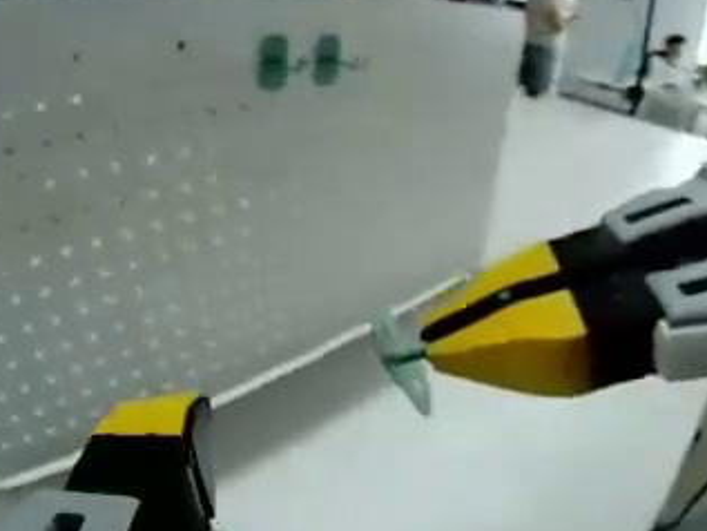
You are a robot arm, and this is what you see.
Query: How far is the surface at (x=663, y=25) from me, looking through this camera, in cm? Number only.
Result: 383
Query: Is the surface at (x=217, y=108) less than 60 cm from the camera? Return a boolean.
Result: true
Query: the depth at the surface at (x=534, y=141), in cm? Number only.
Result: 126
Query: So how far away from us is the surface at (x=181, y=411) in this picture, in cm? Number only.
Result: 10
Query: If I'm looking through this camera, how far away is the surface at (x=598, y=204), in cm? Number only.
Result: 90
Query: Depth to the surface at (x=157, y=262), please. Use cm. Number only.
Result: 36
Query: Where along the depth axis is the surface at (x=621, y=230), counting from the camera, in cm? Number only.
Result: 14
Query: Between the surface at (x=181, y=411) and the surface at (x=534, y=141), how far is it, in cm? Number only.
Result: 134
